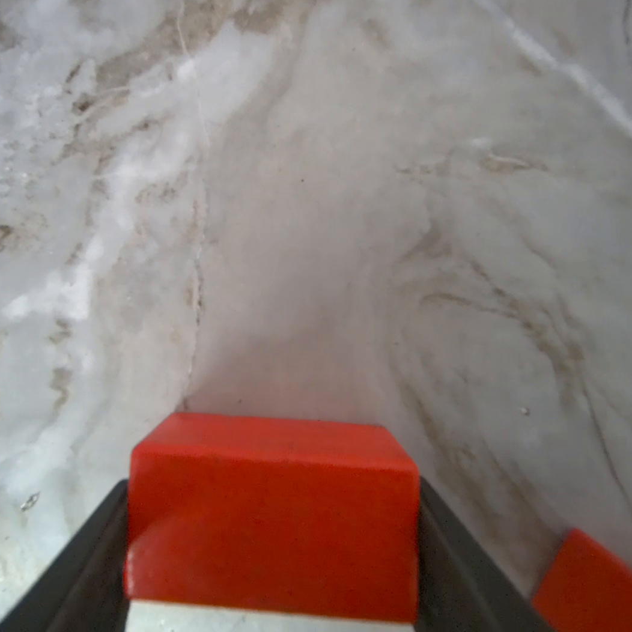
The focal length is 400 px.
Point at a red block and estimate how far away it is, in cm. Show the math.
Pixel: (273, 510)
Opposite edges: (128, 503), (416, 526)
Apparent span = √((416 - 128)² + (526 - 503)²) = 289 px
Actual span ≈ 5.8 cm
Depth = focal length · actual span / apparent span = 400 · 5.8 / 289 = 8.0 cm
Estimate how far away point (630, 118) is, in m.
0.114
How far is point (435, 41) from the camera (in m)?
0.118
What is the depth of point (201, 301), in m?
0.116
